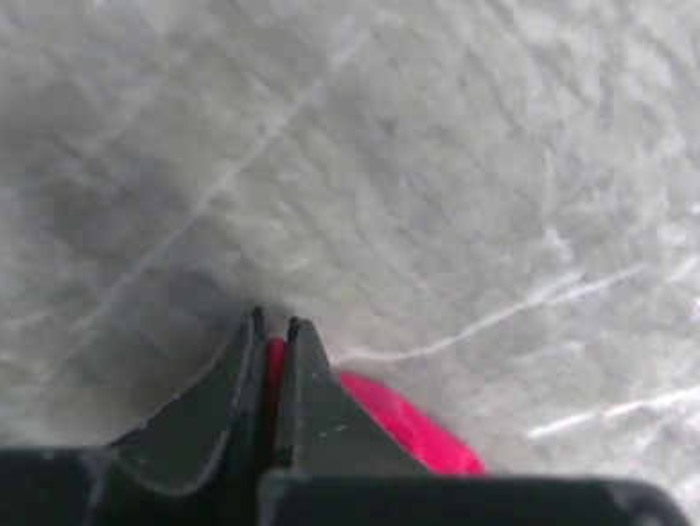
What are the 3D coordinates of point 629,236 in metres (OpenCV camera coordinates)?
(0.075, -0.007, 0.194)

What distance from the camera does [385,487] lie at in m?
0.034

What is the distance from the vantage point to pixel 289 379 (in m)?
0.108

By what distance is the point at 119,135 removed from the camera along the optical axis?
0.125 m

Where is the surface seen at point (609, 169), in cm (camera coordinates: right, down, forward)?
(6.6, -2.4, 18.2)

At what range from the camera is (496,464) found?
20.3cm

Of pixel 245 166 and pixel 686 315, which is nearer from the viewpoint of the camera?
pixel 245 166

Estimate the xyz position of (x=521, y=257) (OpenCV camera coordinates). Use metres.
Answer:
(0.043, -0.001, 0.179)

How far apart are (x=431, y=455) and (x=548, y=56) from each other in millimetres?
98

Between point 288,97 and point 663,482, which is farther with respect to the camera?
point 663,482

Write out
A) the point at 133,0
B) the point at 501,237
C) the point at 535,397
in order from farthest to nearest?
the point at 535,397 → the point at 501,237 → the point at 133,0

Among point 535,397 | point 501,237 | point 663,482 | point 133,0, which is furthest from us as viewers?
point 663,482

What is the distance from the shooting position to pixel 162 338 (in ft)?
0.471

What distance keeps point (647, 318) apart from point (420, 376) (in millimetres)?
76

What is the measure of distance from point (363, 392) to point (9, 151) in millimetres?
94

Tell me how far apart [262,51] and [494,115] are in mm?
57

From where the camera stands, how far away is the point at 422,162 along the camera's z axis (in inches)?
6.15

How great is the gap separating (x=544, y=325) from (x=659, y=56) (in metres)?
0.074

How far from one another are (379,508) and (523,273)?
15.5 cm

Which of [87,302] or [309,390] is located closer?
[309,390]

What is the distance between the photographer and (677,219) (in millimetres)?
200

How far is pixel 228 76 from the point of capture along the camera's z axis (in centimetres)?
13.0

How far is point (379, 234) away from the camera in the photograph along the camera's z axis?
15.8 cm
